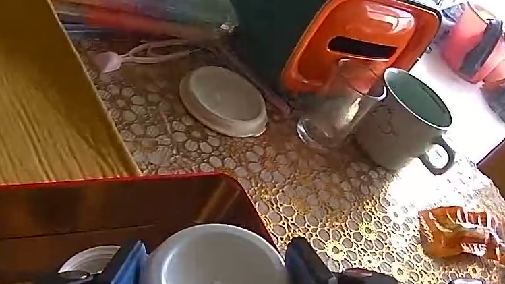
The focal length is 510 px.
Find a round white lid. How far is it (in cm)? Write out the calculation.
Pixel: (214, 95)
Edges: (182, 80), (266, 122)
Size in the image = √((266 - 182)² + (122 - 80)²) = 94 px
Actual size ≈ 8.3 cm
Distance = focal length · actual size / size in the image = 510 · 8.3 / 94 = 45.0 cm
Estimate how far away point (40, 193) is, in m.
0.24
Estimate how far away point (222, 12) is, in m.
0.48
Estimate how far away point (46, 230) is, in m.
0.27
